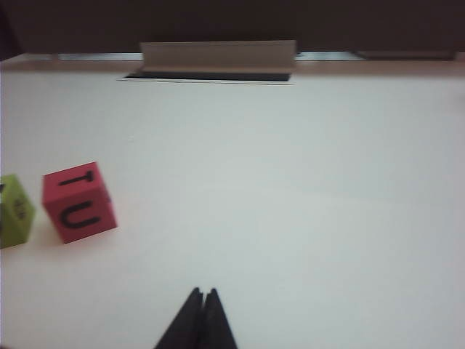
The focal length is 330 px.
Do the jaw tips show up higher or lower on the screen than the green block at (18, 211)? In the photo, the jaw tips appear lower than the green block at (18, 211).
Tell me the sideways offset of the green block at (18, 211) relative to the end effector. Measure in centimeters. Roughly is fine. It's 20 centimeters left.
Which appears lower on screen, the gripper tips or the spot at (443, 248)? The gripper tips are lower in the image.
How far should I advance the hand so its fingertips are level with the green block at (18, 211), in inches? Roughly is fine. 7 inches or so.
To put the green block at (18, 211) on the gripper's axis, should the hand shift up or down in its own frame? It's down.
